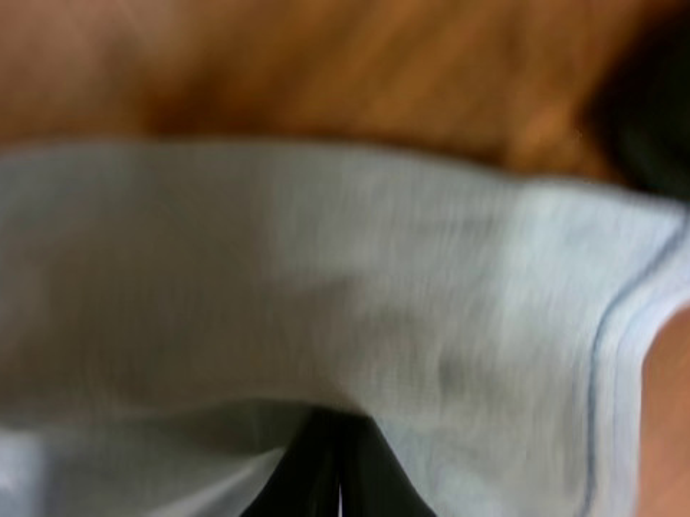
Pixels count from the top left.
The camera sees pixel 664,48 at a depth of 8.7 cm.
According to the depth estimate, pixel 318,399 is 9.3 cm from the camera.
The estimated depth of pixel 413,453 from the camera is 10.2 cm.
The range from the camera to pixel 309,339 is 9.0 cm.
